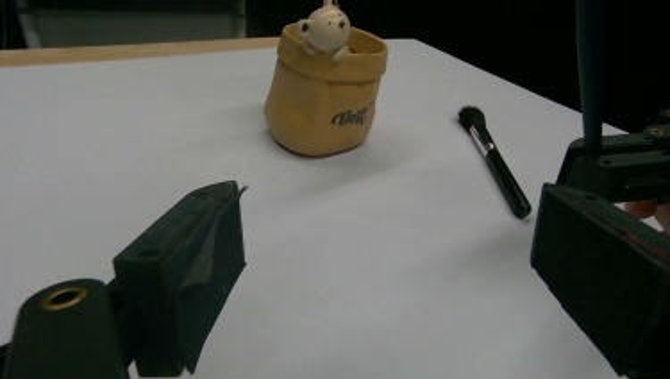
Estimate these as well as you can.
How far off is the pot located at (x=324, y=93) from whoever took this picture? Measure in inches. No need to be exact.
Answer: 10 in
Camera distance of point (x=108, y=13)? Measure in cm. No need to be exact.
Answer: 144 cm
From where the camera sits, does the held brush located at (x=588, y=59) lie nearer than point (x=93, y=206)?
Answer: Yes
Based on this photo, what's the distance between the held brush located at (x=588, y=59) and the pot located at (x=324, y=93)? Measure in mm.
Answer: 158 mm
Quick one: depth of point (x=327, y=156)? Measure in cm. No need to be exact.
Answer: 29 cm
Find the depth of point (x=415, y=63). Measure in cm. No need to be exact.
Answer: 52 cm
